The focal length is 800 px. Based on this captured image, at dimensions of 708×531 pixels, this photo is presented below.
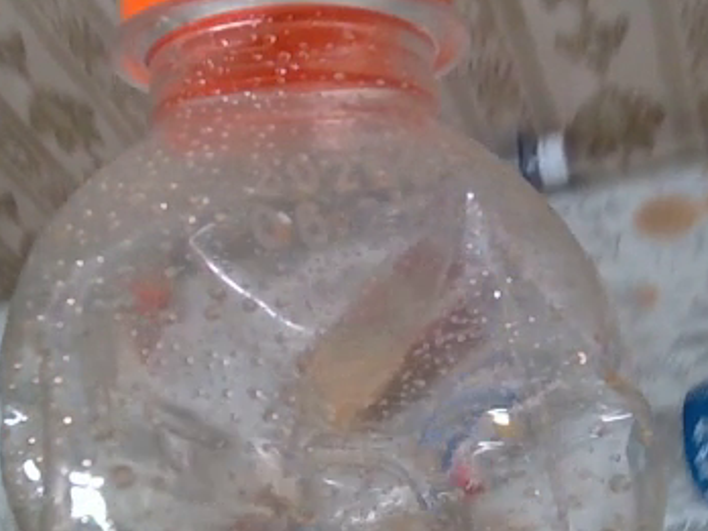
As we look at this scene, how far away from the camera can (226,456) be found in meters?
0.063

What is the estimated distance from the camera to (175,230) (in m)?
0.071

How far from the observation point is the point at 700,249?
0.508m

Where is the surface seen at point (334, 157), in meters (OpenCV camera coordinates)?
(-0.002, -0.010, 0.075)

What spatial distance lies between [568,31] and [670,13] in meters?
0.063

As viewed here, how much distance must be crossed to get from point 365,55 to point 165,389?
0.126ft

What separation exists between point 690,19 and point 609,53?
0.053 meters

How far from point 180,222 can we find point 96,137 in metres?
0.654

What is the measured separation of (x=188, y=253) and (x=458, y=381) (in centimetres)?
2.6

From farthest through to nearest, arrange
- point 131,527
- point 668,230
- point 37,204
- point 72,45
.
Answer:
point 37,204
point 72,45
point 668,230
point 131,527

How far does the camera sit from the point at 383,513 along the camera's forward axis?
0.062m

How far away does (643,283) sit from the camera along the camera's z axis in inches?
19.98

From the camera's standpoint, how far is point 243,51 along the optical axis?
0.258ft

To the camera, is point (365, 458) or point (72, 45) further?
point (72, 45)

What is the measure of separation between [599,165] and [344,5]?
22.06 inches

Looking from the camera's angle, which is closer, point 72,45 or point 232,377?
point 232,377

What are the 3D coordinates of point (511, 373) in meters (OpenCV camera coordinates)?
(0.014, 0.010, 0.070)

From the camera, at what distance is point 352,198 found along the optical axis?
0.073 metres

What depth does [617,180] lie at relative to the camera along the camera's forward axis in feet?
1.899

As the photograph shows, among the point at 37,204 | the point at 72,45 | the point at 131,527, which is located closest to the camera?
the point at 131,527

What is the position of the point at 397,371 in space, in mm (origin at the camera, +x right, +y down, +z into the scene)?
(4, 9, 68)

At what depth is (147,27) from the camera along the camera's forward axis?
0.262 feet
